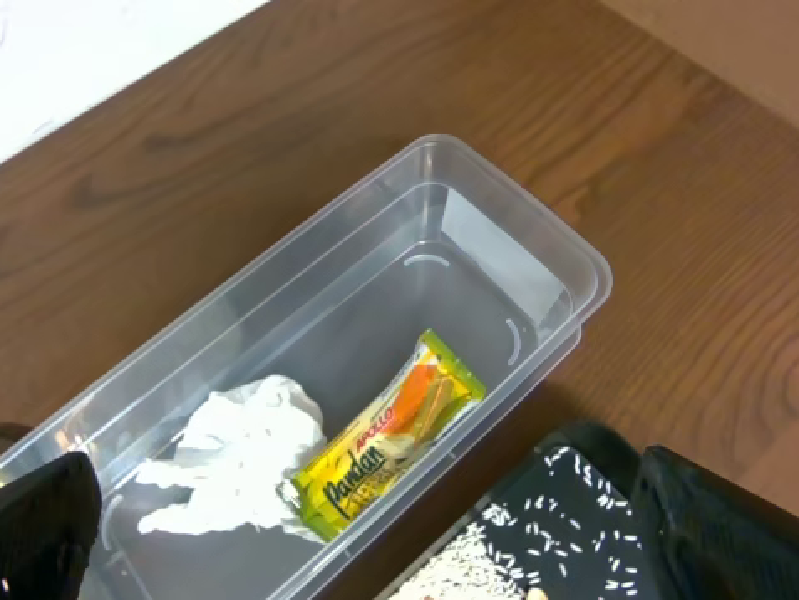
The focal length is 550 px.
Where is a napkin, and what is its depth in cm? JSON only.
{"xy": [235, 444], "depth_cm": 32.0}
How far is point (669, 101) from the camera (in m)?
0.43
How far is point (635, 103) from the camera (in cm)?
43.5
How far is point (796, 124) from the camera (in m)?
0.41
